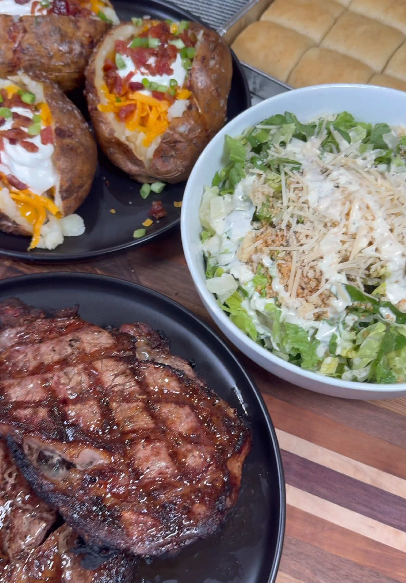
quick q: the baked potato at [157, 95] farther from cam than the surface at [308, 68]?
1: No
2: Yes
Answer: 1
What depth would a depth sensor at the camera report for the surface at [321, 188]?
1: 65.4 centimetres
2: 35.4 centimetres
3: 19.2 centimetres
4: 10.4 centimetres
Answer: 2
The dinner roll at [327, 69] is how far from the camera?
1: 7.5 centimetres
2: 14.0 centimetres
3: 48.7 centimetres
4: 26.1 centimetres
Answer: 3
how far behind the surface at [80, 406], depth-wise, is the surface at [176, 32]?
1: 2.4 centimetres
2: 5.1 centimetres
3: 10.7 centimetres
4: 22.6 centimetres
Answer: 3
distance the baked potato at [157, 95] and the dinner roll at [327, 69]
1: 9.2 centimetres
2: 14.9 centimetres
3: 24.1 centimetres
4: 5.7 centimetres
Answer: 2
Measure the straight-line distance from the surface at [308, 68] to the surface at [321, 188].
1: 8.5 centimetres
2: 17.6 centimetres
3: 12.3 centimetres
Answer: 2
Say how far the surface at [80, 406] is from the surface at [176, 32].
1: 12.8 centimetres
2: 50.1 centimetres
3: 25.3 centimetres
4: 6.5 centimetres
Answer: 3
